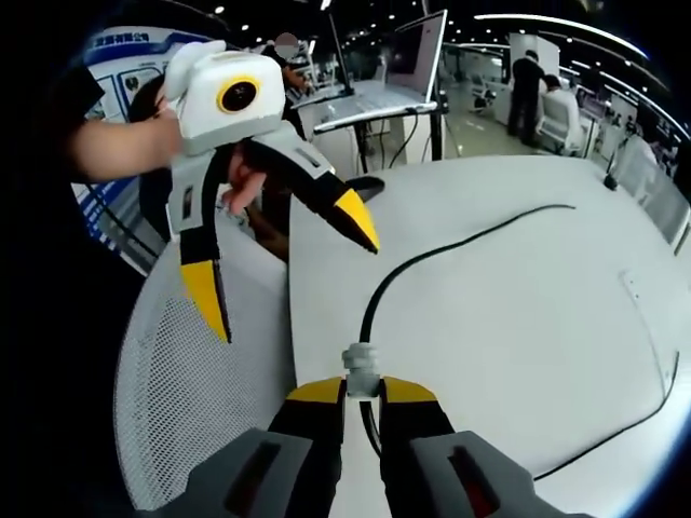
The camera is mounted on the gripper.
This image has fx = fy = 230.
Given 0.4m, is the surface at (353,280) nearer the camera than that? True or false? true
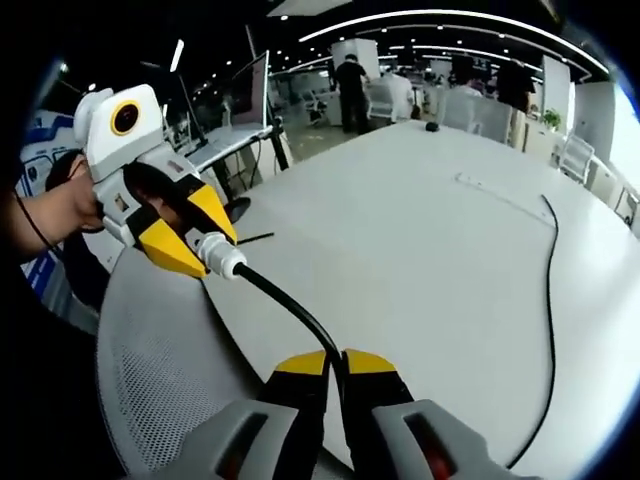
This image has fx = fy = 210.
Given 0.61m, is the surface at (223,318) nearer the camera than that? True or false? true
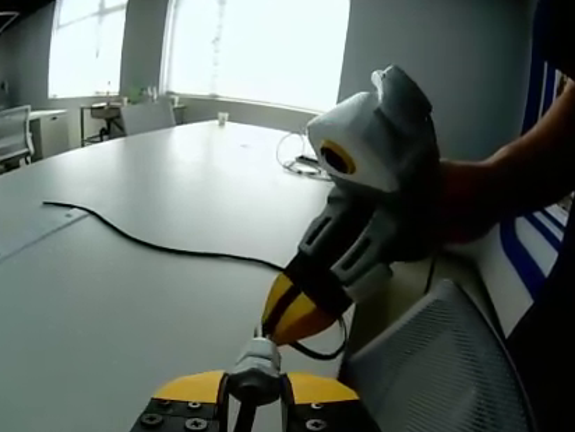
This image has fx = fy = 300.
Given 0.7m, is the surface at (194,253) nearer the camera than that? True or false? true
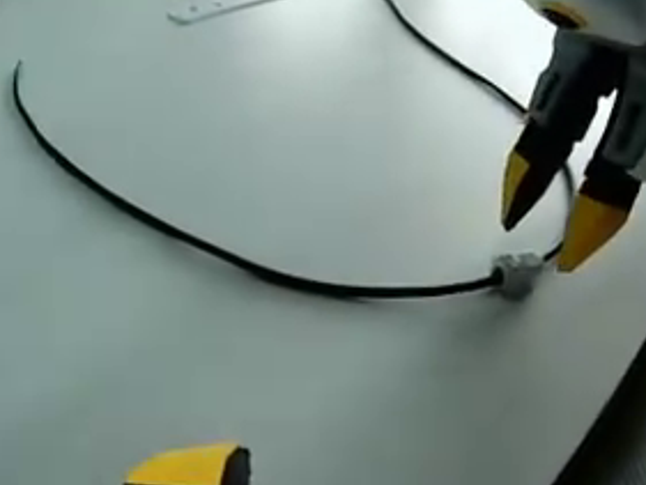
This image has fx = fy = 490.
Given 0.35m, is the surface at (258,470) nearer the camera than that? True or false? true
